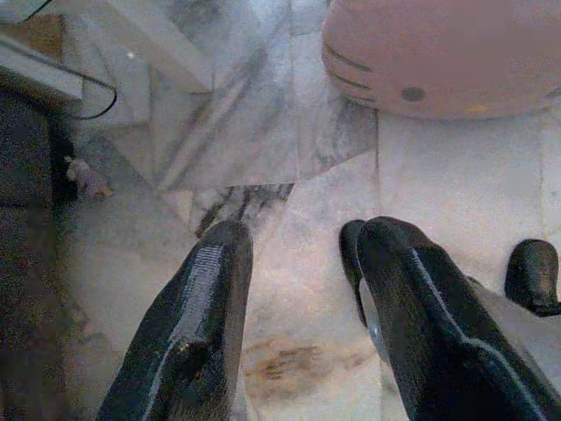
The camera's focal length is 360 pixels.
[INFO] camera depth of the point at (379, 399) (centimeters): 64.1
[INFO] measured depth of the point at (426, 71) (centimeters): 43.6
[INFO] measured depth of the point at (320, 199) (centimeters): 65.5
